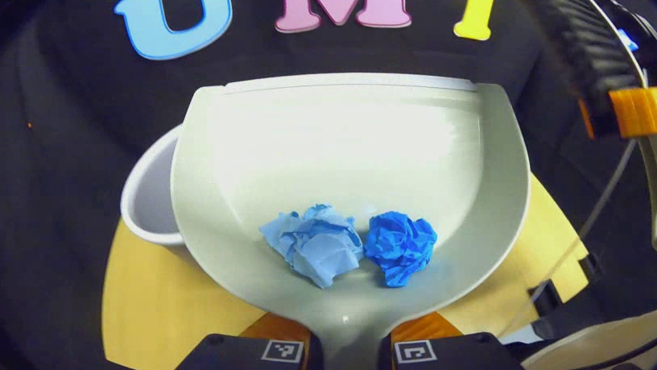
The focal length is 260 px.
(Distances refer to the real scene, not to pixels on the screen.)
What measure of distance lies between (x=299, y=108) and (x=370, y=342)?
143 millimetres

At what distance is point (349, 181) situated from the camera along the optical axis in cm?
14.6

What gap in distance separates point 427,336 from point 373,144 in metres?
0.115

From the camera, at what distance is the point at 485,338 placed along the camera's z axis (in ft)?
0.206

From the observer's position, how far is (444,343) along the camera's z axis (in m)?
0.066

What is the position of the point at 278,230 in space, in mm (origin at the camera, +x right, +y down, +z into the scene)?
(-27, 28, 136)

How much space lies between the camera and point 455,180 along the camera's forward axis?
0.460 feet

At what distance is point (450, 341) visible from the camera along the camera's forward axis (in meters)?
0.066

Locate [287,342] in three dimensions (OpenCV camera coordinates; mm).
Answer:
(-15, 62, 73)

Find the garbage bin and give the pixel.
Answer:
[152, 201]

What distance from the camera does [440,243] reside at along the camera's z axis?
0.133 metres

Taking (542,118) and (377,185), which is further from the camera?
(542,118)

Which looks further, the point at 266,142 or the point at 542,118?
the point at 542,118

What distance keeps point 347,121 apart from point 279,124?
0.132 feet

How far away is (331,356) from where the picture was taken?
0.084 metres

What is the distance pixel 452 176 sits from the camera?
14.1 cm

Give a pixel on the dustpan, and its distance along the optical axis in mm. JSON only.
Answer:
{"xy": [349, 141], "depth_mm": 146}

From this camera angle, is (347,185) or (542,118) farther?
(542,118)

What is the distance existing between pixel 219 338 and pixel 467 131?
17.4cm
